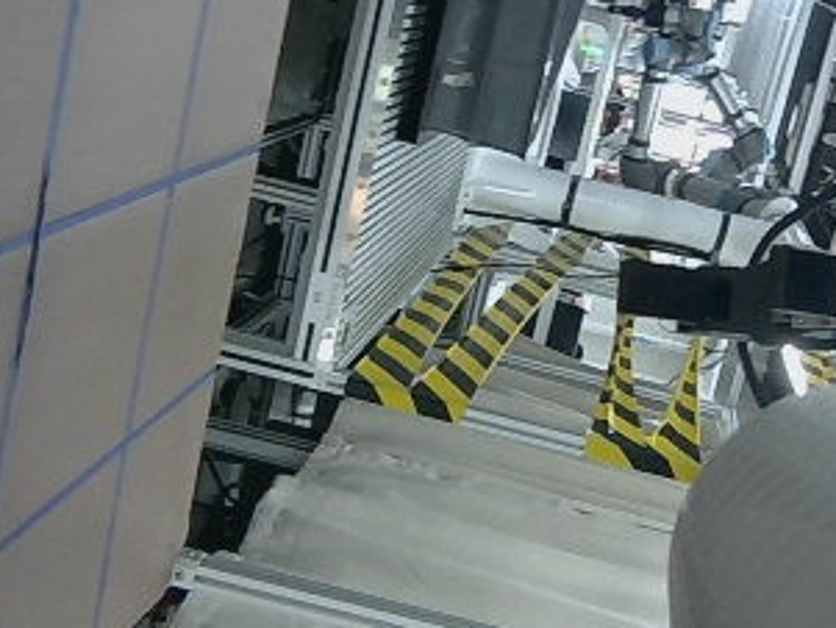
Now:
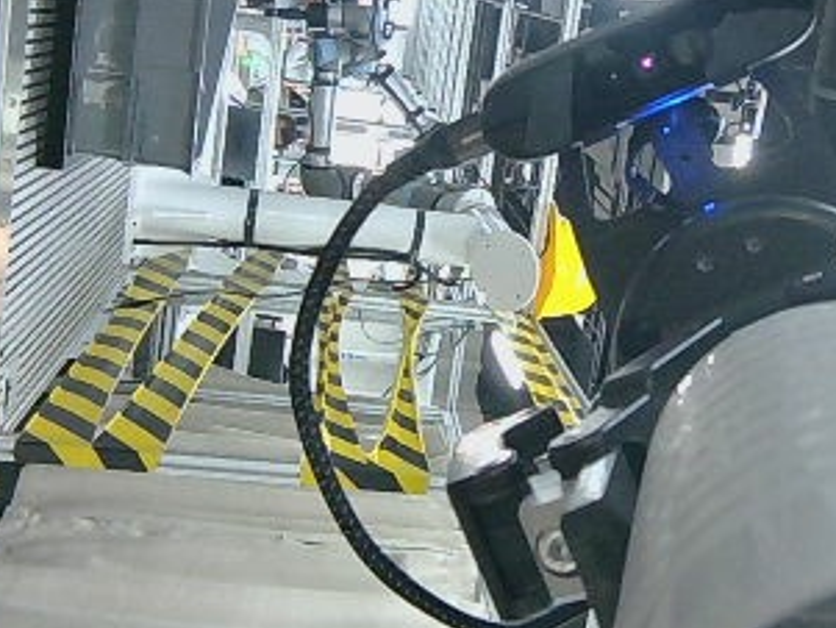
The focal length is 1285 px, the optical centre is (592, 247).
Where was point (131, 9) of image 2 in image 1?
[494, 7]
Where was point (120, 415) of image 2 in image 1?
[435, 368]
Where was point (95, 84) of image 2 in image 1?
[453, 71]
